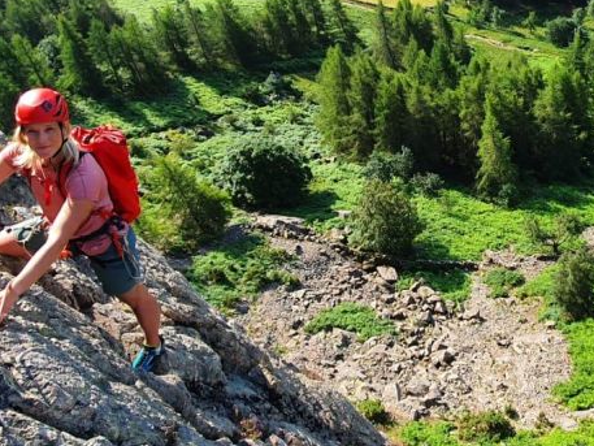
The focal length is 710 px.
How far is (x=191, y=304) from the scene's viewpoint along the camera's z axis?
14.8 meters

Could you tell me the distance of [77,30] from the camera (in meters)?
72.8

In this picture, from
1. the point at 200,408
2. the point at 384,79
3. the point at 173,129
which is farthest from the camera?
the point at 173,129

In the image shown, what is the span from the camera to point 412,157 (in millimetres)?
53525

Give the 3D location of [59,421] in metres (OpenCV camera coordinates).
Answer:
(-2.92, 2.50, 9.79)

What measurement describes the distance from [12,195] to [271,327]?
23.6 meters

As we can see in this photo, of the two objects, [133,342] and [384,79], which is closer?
[133,342]

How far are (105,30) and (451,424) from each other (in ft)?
200

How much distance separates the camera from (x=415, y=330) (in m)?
35.4

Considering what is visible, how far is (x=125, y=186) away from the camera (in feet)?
35.4

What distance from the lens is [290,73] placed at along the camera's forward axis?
259 feet

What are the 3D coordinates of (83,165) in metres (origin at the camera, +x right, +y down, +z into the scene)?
(-2.72, -0.78, 9.87)

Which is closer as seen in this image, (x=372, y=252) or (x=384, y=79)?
(x=372, y=252)

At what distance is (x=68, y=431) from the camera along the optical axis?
9.83m

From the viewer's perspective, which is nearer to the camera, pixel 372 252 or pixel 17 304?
pixel 17 304

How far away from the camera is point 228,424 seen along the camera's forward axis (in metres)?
12.6

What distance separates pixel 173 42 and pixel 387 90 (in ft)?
108

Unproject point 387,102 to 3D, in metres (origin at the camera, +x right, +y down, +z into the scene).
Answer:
(7.11, -9.17, 52.66)

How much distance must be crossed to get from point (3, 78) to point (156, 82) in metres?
16.1

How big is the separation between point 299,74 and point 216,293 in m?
45.0

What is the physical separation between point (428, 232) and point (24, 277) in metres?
37.1

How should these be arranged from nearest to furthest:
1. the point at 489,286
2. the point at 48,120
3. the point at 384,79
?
1. the point at 48,120
2. the point at 489,286
3. the point at 384,79

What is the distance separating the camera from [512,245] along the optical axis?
42.8 m
